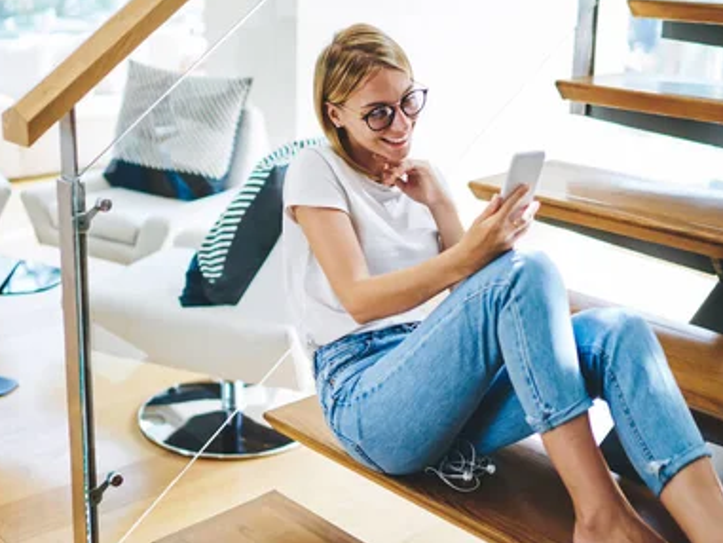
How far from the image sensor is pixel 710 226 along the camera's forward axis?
2.05m

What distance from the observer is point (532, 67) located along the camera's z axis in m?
2.48

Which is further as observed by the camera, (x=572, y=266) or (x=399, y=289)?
(x=572, y=266)

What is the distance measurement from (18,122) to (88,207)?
0.21 m

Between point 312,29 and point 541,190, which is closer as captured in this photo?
point 312,29

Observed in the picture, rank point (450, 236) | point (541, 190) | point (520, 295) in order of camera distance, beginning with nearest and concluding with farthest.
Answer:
point (520, 295)
point (450, 236)
point (541, 190)

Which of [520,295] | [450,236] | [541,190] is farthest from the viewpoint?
[541,190]

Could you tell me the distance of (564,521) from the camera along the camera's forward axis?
5.46 feet

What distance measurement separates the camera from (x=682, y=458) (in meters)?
1.51

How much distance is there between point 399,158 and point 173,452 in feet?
4.30

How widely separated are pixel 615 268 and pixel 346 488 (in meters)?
0.96

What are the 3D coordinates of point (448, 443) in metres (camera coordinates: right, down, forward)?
(0.13, 0.26, 1.73)

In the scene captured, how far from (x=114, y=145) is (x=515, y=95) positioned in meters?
0.97

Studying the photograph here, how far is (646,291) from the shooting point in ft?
7.90

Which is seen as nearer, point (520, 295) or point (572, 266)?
point (520, 295)

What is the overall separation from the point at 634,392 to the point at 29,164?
17.8 feet

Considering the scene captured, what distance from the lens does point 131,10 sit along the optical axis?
1.82 metres

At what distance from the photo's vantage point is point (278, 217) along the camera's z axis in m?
2.22

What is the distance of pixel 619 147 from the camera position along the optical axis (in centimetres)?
255

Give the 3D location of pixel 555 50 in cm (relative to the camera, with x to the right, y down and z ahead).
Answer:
(43, -49, 253)

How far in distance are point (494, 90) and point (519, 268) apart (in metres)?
0.87

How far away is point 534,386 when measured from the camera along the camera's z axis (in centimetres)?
156

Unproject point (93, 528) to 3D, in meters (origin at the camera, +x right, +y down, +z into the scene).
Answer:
(-0.49, 0.47, 2.03)
